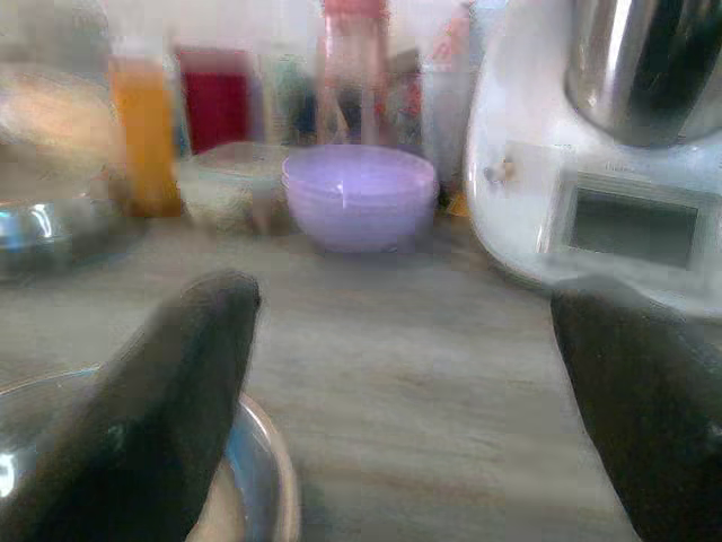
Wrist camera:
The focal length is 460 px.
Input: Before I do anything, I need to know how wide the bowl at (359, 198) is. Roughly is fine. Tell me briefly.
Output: Close to 0.12 metres.
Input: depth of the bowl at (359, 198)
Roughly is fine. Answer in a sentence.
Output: Its depth is about 0.35 metres.
